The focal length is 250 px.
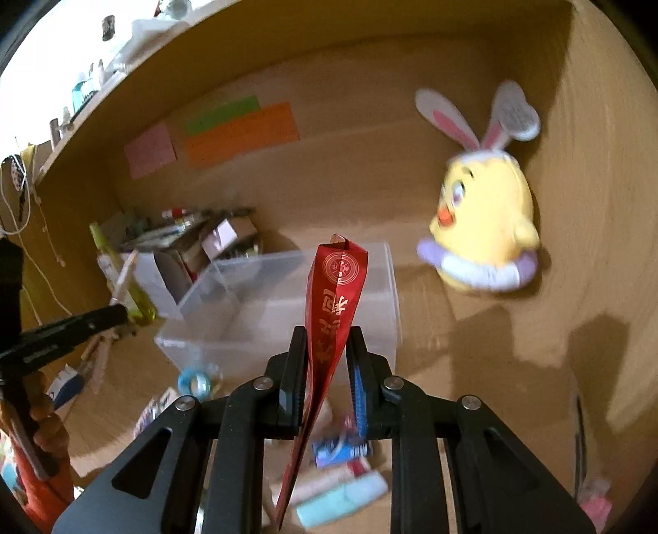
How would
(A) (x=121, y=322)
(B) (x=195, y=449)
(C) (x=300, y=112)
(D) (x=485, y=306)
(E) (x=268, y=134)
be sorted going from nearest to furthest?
1. (B) (x=195, y=449)
2. (A) (x=121, y=322)
3. (D) (x=485, y=306)
4. (C) (x=300, y=112)
5. (E) (x=268, y=134)

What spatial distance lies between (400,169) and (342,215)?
12.1cm

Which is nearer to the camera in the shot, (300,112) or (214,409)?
(214,409)

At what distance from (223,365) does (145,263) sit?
233 mm

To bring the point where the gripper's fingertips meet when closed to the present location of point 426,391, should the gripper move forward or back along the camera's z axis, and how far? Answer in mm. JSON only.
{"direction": "forward", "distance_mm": 81}

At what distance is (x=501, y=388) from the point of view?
184 mm

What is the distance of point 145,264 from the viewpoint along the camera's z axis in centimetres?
33.6

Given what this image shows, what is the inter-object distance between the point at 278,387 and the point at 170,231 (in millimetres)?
386

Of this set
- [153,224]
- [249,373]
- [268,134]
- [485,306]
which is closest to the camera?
[249,373]

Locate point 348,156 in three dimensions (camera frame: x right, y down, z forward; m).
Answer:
(0.036, -0.174, 0.352)

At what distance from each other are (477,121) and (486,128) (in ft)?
0.058

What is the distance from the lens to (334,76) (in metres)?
0.283

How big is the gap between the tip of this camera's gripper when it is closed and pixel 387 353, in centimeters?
8.1

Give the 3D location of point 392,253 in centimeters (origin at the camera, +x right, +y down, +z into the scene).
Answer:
(11.6, -3.4, 42.5)

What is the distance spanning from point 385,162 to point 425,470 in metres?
0.376

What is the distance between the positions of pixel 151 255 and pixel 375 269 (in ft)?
1.076

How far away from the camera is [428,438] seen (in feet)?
0.173

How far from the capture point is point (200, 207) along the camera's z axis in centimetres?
43.8

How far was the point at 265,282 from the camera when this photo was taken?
1.198ft

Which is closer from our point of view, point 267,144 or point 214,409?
point 214,409

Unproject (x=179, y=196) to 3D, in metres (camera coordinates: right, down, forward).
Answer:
(-0.286, -0.152, 0.431)

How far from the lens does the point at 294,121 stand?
0.333 m

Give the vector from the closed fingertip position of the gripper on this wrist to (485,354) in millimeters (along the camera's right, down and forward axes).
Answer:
(171, 50, 92)

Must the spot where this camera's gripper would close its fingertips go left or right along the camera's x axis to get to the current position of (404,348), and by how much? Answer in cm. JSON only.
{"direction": "right", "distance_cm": 8.7}

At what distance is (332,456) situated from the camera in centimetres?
17.2

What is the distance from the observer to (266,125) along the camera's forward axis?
1.115 feet
